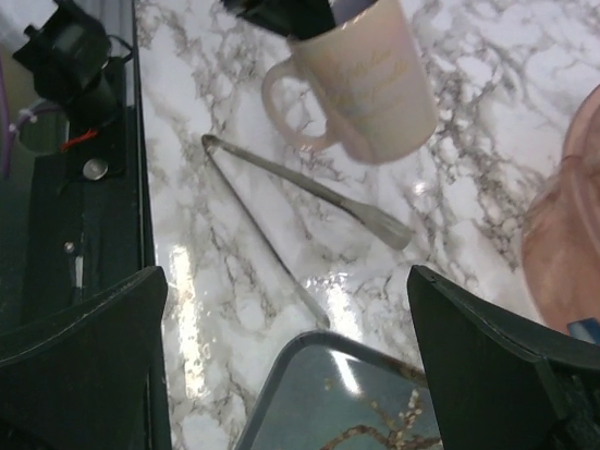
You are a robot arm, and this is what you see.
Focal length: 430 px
How far back from the lens is the tray at pixel (x=354, y=415)? Answer in a sentence.
Answer: The scene depth at the tray at pixel (x=354, y=415) is 0.395 m.
Work out whether the spot at (x=180, y=299) or the spot at (x=184, y=23) is the more distant one. Answer in a sentence.
Answer: Of the pair the spot at (x=180, y=299) and the spot at (x=184, y=23), the one farther out is the spot at (x=184, y=23).
Need to know if the spot at (x=429, y=327) is further from the camera than the spot at (x=438, y=430).
Answer: No
Give me the range from the camera to the spot at (x=539, y=1). Answer in a sentence.
Answer: The distance between the camera and the spot at (x=539, y=1) comes out to 0.639 m.
From the camera, how far is the spot at (x=516, y=389)? Answer in a sentence.
Answer: In camera coordinates, the spot at (x=516, y=389) has a depth of 0.074 m.
Work out how far the spot at (x=139, y=22) is from the camera's viewpoint. Answer in a sentence.
Answer: Judging by eye, the spot at (x=139, y=22) is 0.638 m from the camera.
